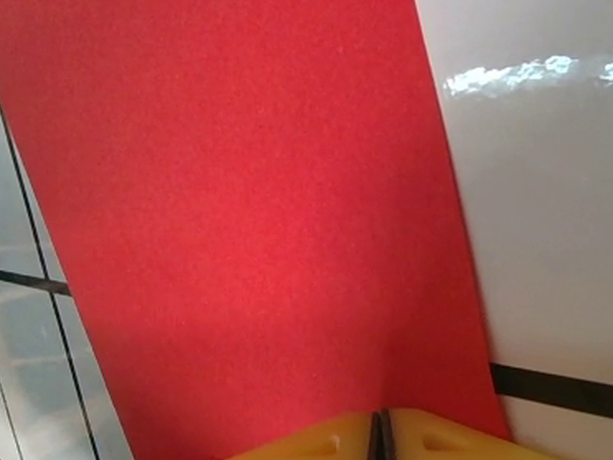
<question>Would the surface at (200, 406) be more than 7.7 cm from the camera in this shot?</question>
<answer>yes</answer>
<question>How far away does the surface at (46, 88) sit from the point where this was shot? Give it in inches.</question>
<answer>6.1</answer>
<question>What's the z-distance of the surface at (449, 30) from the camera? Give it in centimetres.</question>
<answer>6.9</answer>
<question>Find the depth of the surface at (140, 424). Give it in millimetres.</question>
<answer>169</answer>
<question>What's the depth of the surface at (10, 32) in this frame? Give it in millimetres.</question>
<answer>161</answer>
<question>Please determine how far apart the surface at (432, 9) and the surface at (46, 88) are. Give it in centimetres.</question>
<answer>11.3</answer>
